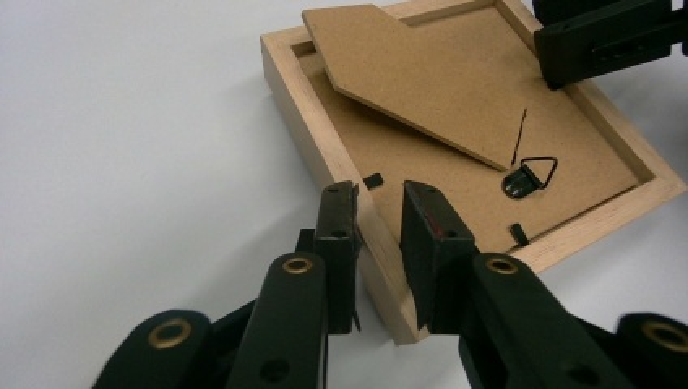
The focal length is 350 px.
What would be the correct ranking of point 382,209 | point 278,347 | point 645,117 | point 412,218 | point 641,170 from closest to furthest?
point 278,347 → point 412,218 → point 382,209 → point 641,170 → point 645,117

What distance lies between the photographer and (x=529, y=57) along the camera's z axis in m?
0.152

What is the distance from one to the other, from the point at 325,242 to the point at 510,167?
90mm

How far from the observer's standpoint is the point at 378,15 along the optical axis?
0.418ft

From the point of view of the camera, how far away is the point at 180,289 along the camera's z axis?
11.8 cm

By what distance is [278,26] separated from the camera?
17.8cm

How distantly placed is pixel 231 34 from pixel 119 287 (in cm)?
12.4

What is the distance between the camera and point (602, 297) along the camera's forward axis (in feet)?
0.459

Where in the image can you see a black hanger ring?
(531, 174)

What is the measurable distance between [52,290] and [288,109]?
0.097 m

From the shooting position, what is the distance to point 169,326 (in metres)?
0.053

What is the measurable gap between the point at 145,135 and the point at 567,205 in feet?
0.539

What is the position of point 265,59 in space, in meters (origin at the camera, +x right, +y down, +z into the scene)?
(-0.029, -0.050, 0.131)

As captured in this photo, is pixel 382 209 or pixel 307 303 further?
pixel 382 209

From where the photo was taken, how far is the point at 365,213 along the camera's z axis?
100 mm

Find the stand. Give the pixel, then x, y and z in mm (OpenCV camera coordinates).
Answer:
[406,73], at (22, -42, 123)

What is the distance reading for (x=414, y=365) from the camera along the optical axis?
0.387ft

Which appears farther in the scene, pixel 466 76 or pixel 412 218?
pixel 466 76

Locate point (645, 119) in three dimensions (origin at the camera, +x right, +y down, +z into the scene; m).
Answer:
(0.161, -0.040, 0.185)
